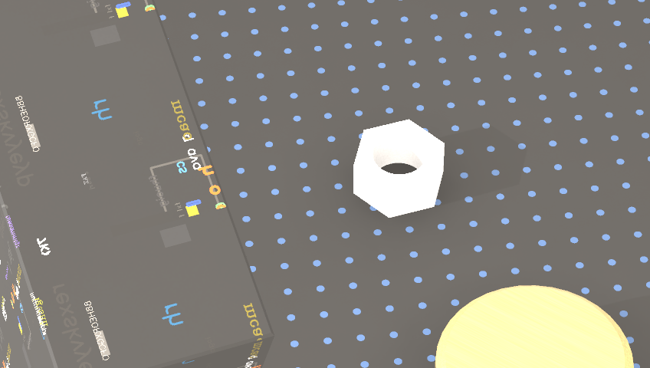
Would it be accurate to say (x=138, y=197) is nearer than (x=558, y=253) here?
Yes

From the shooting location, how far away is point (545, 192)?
1228mm

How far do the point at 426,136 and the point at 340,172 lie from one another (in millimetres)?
45

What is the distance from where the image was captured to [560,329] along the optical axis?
1132mm

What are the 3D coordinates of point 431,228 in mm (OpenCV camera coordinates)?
(50, 21, 1214)

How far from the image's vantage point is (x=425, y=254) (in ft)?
3.951

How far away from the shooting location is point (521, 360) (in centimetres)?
112.1

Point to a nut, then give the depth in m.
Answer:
(395, 150), 1.234 m

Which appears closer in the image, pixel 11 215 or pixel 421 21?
pixel 11 215

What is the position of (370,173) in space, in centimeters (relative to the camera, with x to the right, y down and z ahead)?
(2.1, -0.5, 121.0)

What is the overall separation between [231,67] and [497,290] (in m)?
0.207

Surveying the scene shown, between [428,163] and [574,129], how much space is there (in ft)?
0.274

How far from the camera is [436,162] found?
121.4 cm

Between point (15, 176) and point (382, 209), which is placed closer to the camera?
point (15, 176)

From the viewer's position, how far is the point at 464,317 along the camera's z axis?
3.730 ft

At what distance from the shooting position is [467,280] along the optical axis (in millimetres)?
1195

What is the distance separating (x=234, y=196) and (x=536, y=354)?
0.182 metres

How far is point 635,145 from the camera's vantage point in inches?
49.09
